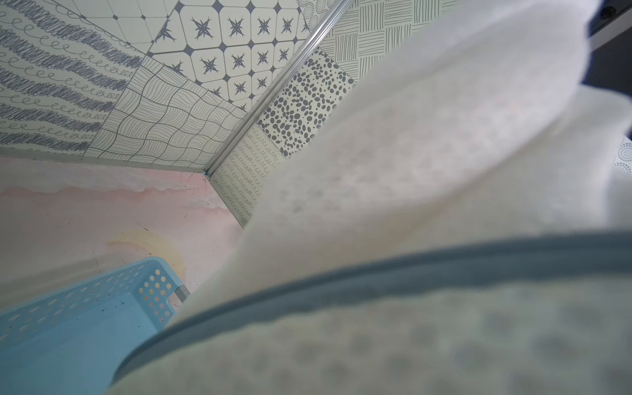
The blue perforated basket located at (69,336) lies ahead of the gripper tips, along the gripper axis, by 123 mm.
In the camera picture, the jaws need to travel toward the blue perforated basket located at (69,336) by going down.
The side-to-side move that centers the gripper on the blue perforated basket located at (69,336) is 327 mm left.
